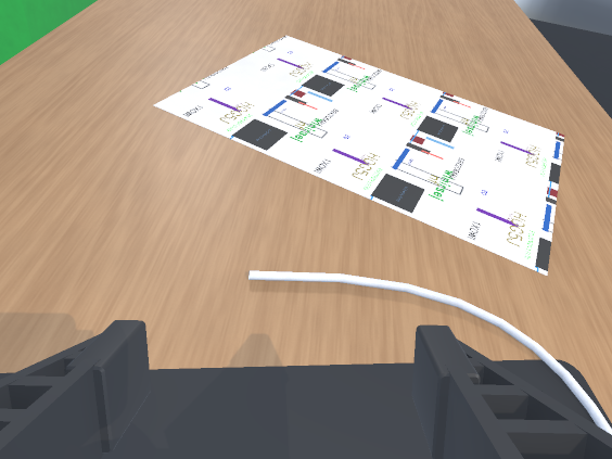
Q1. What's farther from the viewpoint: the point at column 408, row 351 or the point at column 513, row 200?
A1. the point at column 513, row 200

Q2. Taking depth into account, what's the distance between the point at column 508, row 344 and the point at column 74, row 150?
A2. 280 millimetres

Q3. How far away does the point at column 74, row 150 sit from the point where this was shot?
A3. 293 millimetres

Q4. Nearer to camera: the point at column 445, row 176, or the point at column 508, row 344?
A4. the point at column 508, row 344

